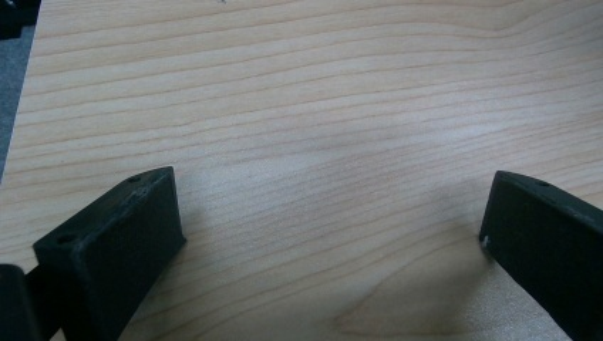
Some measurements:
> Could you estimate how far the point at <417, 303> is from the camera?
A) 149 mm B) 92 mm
B) 92 mm
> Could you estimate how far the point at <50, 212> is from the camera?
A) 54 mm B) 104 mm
B) 104 mm
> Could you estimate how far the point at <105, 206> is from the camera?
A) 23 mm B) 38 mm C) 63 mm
C) 63 mm
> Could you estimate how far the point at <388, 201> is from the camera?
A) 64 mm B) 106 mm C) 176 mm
B) 106 mm
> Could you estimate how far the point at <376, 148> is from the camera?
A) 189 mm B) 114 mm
B) 114 mm
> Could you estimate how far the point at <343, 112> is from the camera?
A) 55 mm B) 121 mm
B) 121 mm
